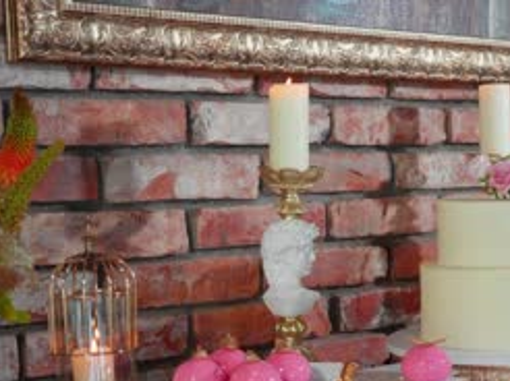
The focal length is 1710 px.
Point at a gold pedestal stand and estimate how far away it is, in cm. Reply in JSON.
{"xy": [291, 210], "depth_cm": 237.2}
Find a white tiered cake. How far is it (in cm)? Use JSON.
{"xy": [498, 278], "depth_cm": 232.3}
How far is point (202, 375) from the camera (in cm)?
214.3
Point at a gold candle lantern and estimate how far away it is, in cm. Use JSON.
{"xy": [92, 348], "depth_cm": 218.9}
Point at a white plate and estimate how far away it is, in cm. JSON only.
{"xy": [506, 357], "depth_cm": 230.1}
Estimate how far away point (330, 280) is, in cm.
269.6
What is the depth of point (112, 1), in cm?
235.2
